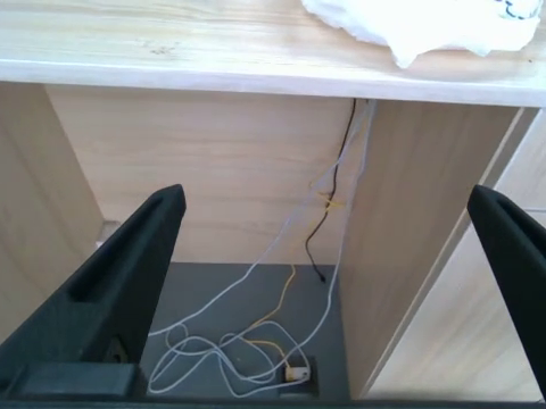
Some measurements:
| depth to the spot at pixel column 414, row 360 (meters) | 0.727 |
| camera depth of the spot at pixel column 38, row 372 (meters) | 0.068 |
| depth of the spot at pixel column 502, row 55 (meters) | 0.340 |
